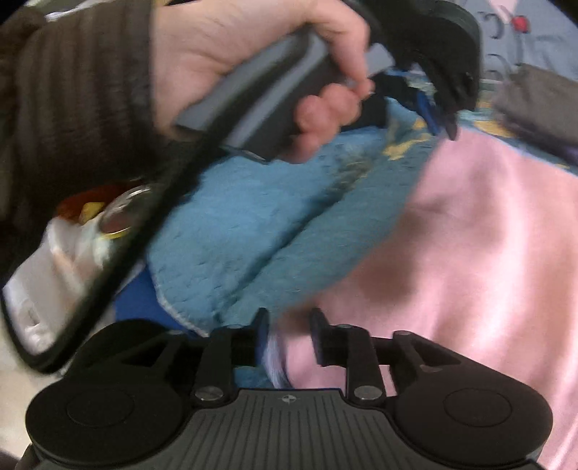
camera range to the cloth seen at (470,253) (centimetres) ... 18.8
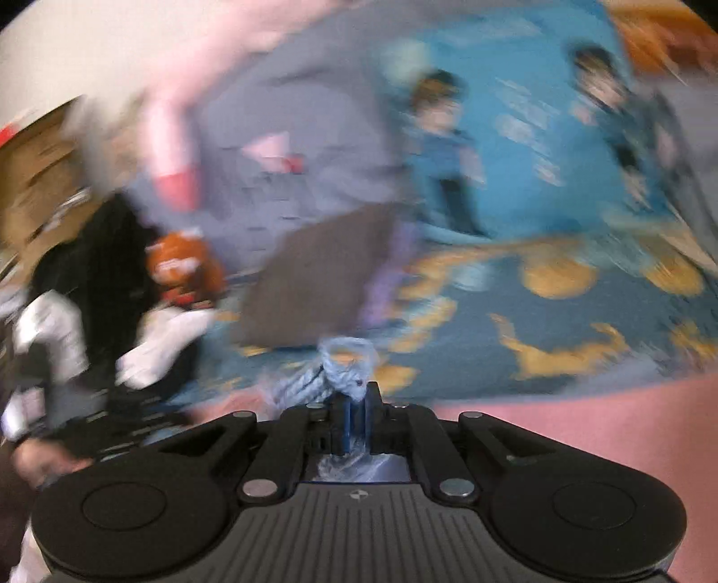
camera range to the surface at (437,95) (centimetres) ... 37.7
